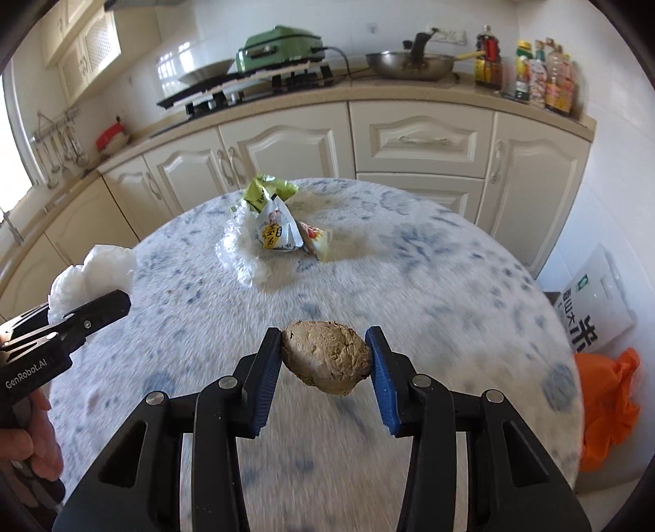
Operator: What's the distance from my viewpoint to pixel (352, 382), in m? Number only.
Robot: 0.099
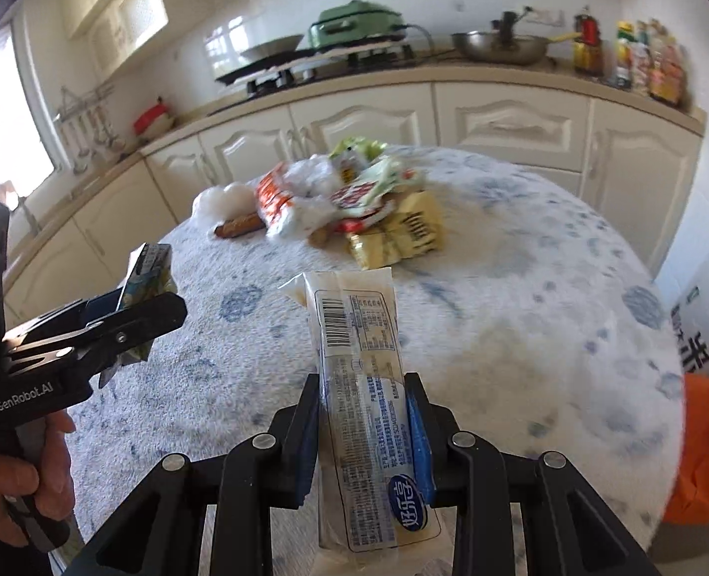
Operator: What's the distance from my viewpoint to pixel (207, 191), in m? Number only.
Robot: 0.306
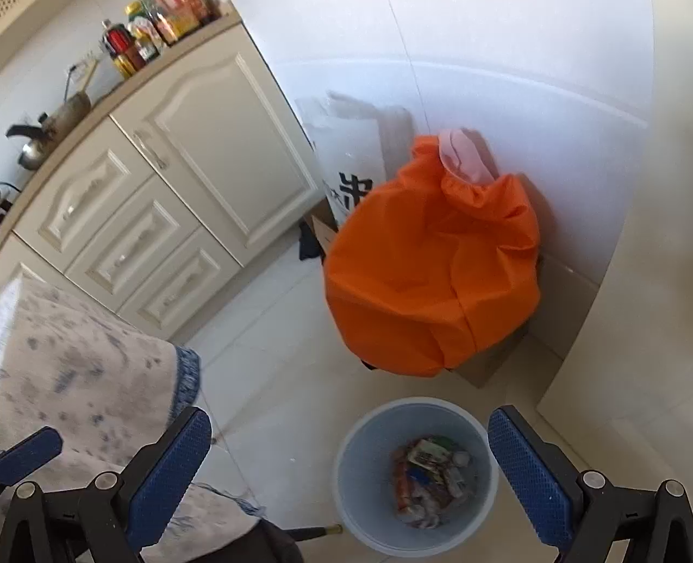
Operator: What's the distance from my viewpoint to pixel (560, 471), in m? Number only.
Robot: 0.061
